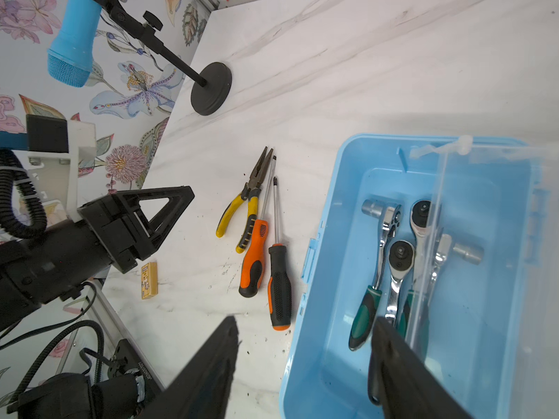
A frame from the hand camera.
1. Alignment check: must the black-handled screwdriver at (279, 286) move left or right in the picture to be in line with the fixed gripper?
Right.
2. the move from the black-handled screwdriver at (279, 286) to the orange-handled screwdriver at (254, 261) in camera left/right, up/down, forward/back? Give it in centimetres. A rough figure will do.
Left 4 cm, up 2 cm, forward 3 cm.
